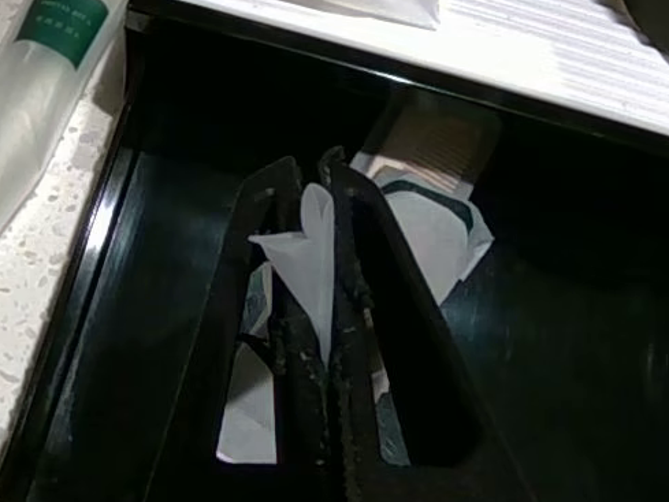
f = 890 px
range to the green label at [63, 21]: 28.9 centimetres
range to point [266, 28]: 24.6 centimetres
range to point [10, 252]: 27.3 centimetres
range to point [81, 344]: 25.6 centimetres
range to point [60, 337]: 24.8 centimetres
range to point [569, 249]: 29.9 centimetres
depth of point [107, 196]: 24.9 centimetres
